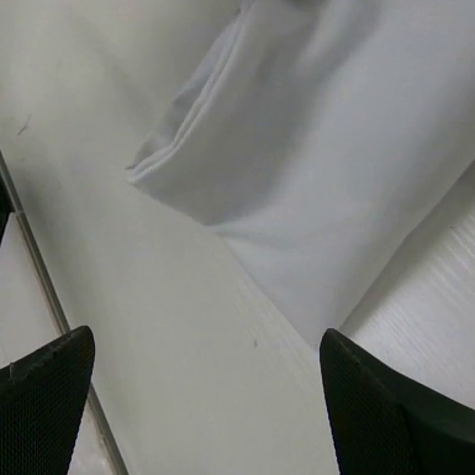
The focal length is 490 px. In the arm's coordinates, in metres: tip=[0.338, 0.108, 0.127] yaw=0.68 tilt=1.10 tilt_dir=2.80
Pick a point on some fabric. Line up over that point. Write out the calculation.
Fabric: pixel (332, 114)
Where the gripper would land: (390, 315)
Error right in the picture ≈ -0.029 m
Error up in the picture ≈ 0.101 m
Picture right, in the arm's axes = (cos(yaw), sin(yaw)) = (cos(0.68), sin(0.68)) = (0.778, 0.629)
Picture up, in the arm's axes = (-sin(yaw), cos(yaw)) = (-0.629, 0.778)
Move = error right · picture right + error up · picture up = -0.029 · (0.778, 0.629) + 0.101 · (-0.629, 0.778) = (-0.086, 0.060) m
New position = tip + move = (0.338, 0.108) + (-0.086, 0.060) = (0.252, 0.168) m
Length of the move = √((-0.086)² + 0.060²) = 0.105 m
Lined up to begin with (within 0.02 m)? 0.105 ≥ 0.02, so no
